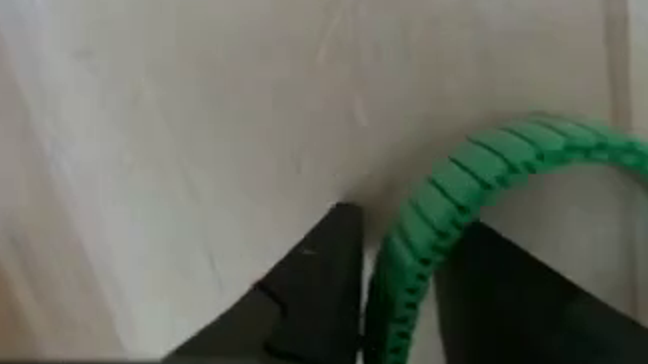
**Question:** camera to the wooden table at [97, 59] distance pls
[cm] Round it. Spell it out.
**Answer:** Ten centimetres.

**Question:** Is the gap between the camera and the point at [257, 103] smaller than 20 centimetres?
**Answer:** Yep.

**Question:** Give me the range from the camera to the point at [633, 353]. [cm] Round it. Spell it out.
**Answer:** Six centimetres.

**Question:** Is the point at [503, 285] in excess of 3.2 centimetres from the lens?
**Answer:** Yep.

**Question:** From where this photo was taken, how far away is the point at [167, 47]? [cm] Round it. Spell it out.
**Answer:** Ten centimetres.

